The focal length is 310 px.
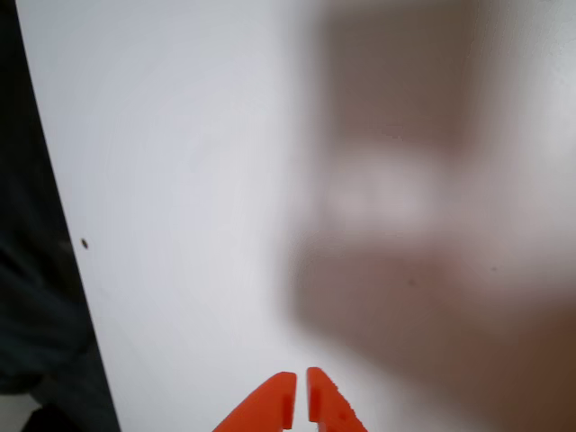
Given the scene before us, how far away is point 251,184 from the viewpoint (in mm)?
126

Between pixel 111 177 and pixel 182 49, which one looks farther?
pixel 111 177

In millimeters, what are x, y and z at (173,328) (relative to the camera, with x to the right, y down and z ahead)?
(-73, 69, 202)

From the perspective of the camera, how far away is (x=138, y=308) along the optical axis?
0.22m

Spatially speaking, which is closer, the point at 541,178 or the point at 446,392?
the point at 541,178

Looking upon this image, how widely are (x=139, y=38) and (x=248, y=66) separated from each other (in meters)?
0.06

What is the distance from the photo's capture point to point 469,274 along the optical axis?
9.4 cm

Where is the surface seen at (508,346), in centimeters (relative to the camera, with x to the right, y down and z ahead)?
(6.8, 3.9, 9.6)

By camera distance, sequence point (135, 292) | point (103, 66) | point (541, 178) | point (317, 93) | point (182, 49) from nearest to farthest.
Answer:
1. point (541, 178)
2. point (317, 93)
3. point (182, 49)
4. point (103, 66)
5. point (135, 292)

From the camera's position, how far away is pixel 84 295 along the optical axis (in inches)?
14.61

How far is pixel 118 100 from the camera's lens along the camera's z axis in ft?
0.49

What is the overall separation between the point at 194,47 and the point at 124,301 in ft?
0.60

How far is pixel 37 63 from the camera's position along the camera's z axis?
0.576 ft

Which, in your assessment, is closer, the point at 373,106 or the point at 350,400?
the point at 373,106

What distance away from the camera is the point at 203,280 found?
0.17 meters

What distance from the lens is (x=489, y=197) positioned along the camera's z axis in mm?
85

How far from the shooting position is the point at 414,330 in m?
0.11

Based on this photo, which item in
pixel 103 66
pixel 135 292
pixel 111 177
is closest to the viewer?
pixel 103 66

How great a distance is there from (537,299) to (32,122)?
36.1 centimetres

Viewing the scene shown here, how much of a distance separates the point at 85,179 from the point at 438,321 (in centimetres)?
20.4

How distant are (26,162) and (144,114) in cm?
22.3

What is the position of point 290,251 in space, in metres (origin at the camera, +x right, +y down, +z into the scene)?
(0.002, 0.013, 0.128)

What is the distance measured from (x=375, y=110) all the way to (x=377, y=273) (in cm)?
5.4
